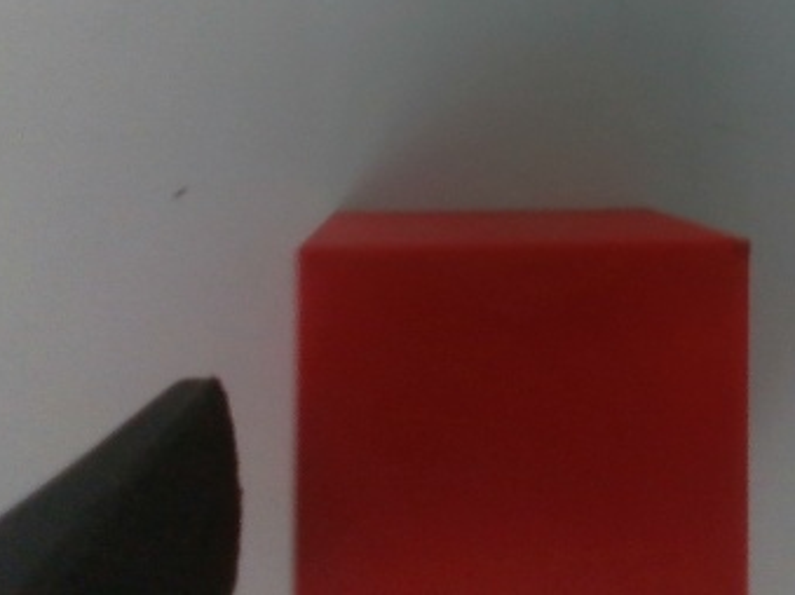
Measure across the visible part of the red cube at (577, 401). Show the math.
Physical span ≈ 5.1 cm
Opposite edges: (296, 401), (746, 401)
Apparent span = 746 − 296 = 450 px
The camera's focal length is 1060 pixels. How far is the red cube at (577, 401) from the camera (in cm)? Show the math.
Depth = focal length × physical span ÷ apparent span = 1060 × 5.1 ÷ 450 = 12.0 cm
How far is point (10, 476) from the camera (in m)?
0.162
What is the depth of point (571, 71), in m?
0.170
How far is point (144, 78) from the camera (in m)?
0.166
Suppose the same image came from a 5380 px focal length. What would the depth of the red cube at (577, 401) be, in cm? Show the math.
Depth = focal length × physical span ÷ apparent span = 5380 × 5.1 ÷ 450 = 61.0 cm
